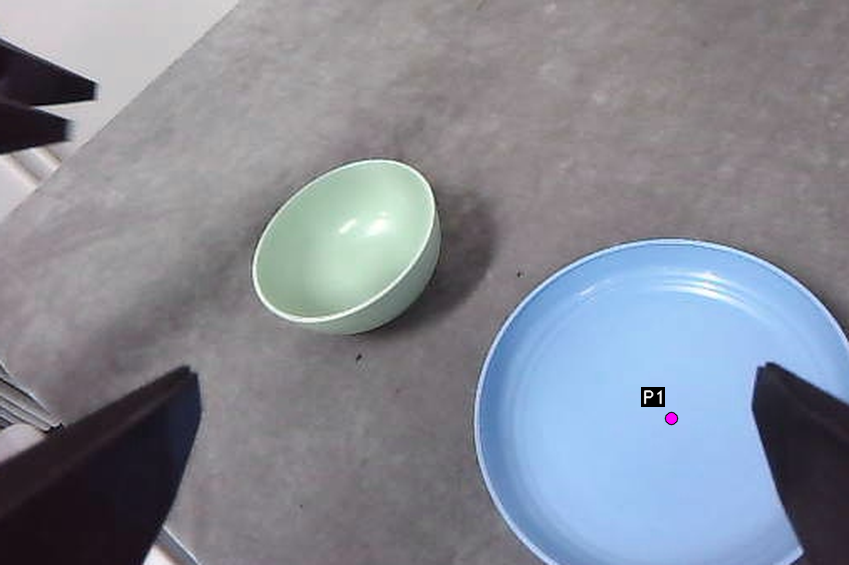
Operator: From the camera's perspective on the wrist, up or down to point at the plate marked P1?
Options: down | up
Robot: down
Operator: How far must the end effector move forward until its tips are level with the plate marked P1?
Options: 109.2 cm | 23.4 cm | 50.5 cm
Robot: 23.4 cm
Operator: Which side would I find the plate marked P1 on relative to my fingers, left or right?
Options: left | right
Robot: right
